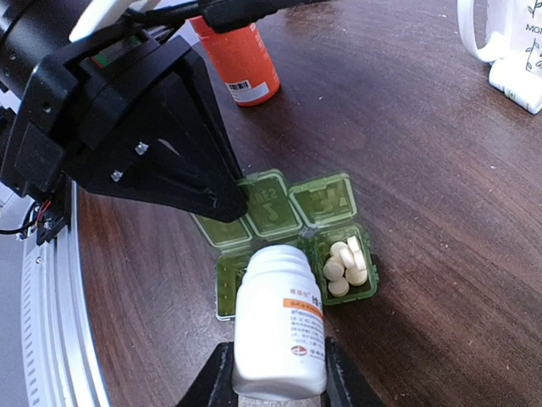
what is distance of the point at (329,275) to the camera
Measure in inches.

5.5

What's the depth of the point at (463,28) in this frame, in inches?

6.5

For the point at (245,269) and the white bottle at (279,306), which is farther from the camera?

point at (245,269)

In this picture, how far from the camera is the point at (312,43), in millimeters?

326

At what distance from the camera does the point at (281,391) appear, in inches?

2.8

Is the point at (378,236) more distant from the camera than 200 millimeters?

no

